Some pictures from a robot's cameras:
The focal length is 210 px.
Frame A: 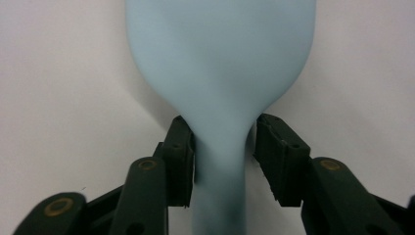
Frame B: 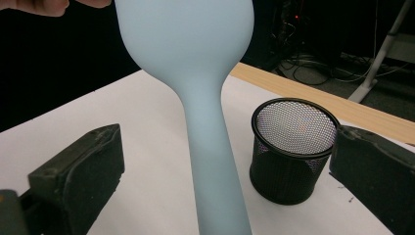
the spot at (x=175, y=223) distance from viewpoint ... 24.9 cm
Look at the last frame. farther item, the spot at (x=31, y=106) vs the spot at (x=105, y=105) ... the spot at (x=31, y=106)
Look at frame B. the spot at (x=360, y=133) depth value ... 7.9 cm
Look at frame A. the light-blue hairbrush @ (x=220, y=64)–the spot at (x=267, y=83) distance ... 1.7 cm
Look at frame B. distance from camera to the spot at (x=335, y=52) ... 146.6 cm
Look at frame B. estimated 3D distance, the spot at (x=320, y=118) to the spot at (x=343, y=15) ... 147.7 cm
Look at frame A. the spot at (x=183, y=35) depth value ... 6.8 cm
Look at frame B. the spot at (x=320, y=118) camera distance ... 23.8 cm
